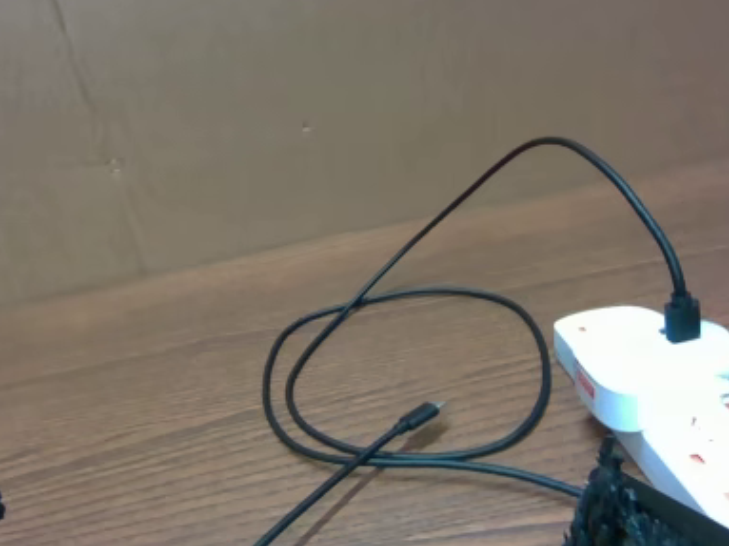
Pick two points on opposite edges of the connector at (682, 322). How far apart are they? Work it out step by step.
Actual span ≈ 2.3 cm
Edge pixels: (682, 293), (682, 341)
Apparent span = 341 − 293 = 48 px
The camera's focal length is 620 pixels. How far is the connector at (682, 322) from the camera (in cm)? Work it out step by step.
Depth = focal length × actual span / apparent span = 620 × 2.3 / 48 = 29.7 cm
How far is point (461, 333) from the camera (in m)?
0.43
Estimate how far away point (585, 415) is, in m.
0.34
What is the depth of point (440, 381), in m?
0.39
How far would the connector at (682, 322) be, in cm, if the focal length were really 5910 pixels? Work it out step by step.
Depth = focal length × actual span / apparent span = 5910 × 2.3 / 48 = 283.2 cm
